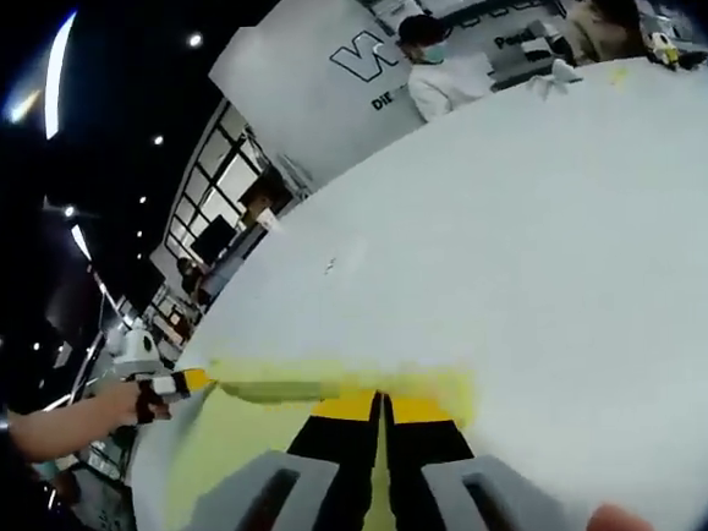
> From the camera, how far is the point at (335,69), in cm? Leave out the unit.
195.9
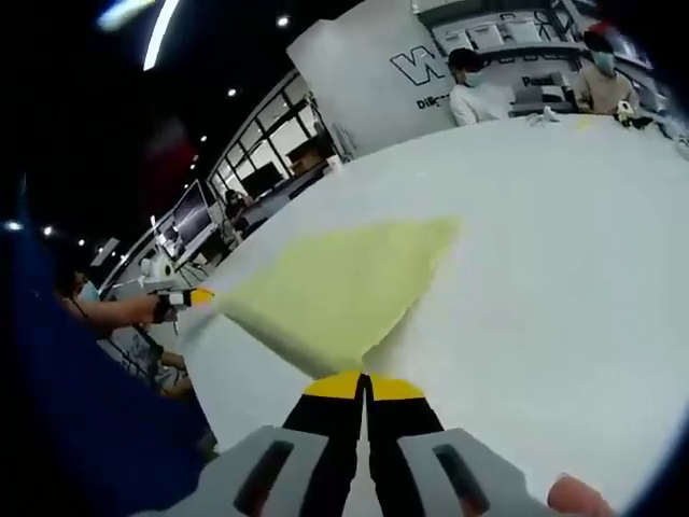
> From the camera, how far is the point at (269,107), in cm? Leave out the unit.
334.4
